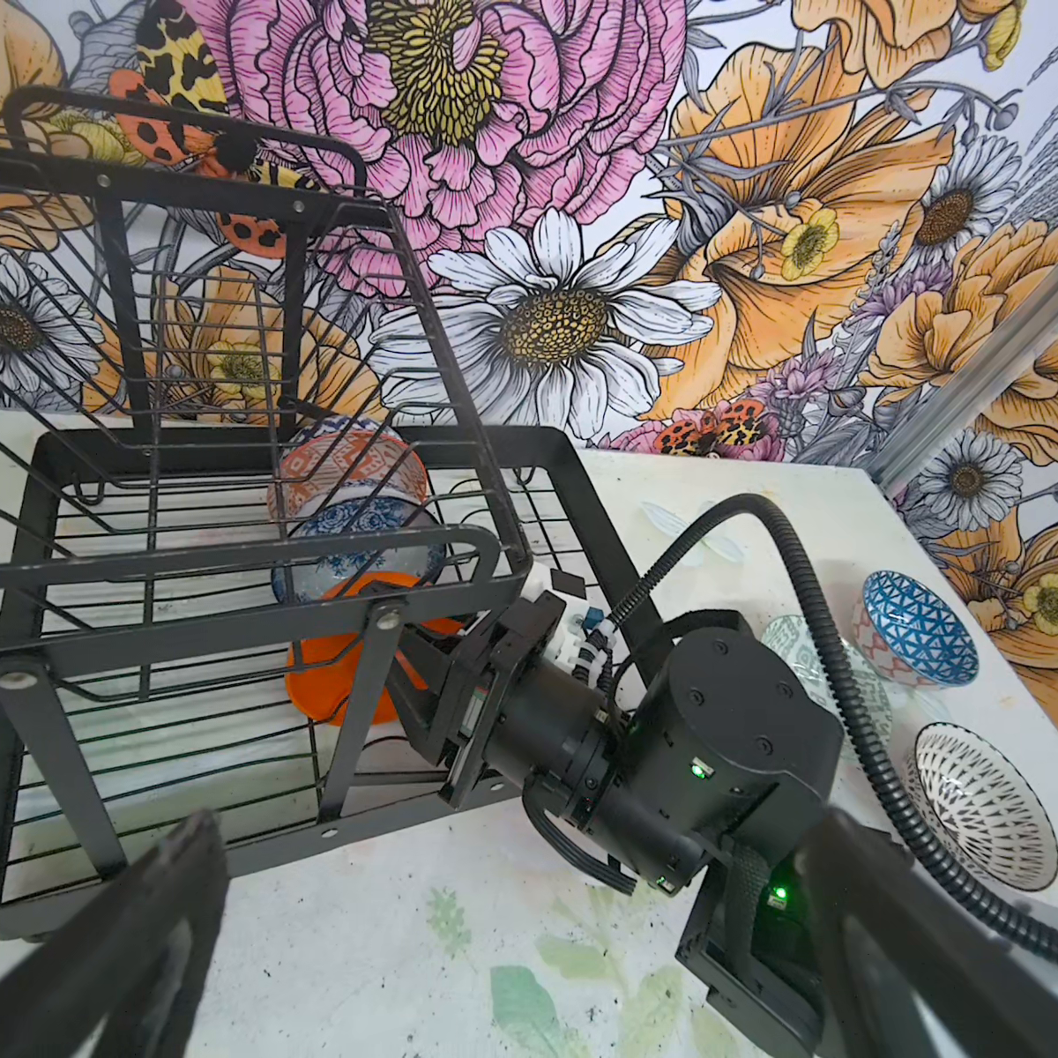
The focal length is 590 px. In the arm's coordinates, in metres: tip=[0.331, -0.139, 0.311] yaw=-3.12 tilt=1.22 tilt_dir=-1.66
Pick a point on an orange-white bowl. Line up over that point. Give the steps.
Orange-white bowl: at (334, 468)
Where the gripper would land: (358, 1015)
Gap right in the picture ~ -0.072 m
Gap up in the picture ~ 0.266 m
Picture right, in the arm's axes = (cos(yaw), sin(yaw)) = (cos(-3.12), sin(-3.12)) = (-1.000, -0.022)
Picture up, in the arm's axes = (-sin(yaw), cos(yaw)) = (0.022, -1.000)
Move = gap right * picture right + gap up * picture up = -0.072 * (-1.000, -0.022) + 0.266 * (0.022, -1.000) = (0.078, -0.264) m
Target = tip + move = (0.331, -0.139) + (0.078, -0.264) = (0.409, -0.403) m
Length of the move = sqrt(0.078**2 + (-0.264)**2) = 0.275 m
Lined up before the move (within 0.02 m)? 0.275 >= 0.02, so no
